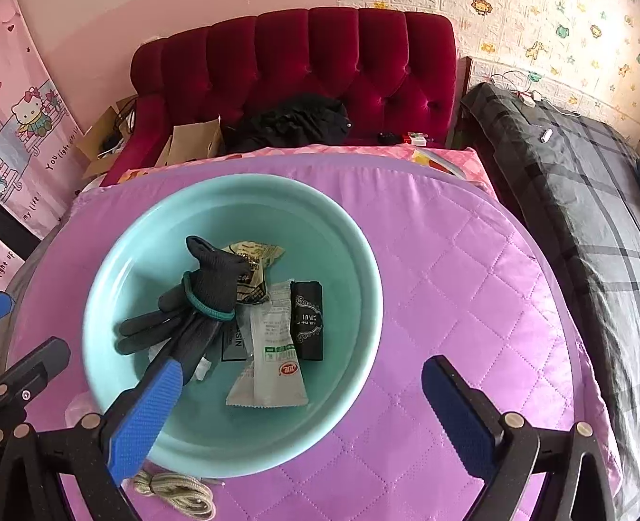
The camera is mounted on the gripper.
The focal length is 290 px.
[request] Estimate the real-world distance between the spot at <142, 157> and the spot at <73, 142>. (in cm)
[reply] 75.1 cm
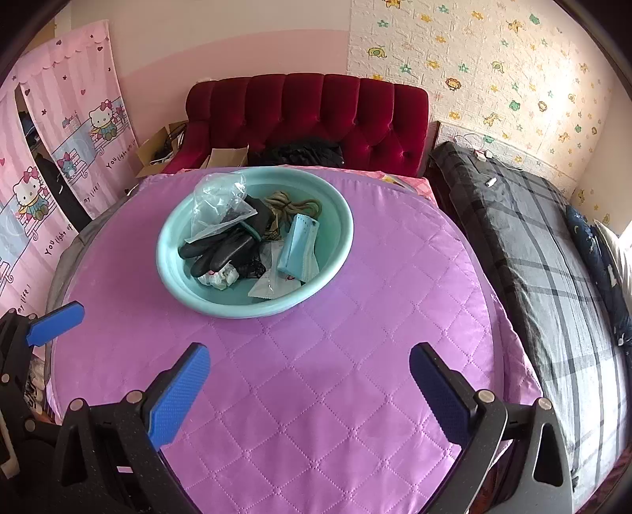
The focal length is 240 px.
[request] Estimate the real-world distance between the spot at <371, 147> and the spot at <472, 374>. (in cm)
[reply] 110.1 cm
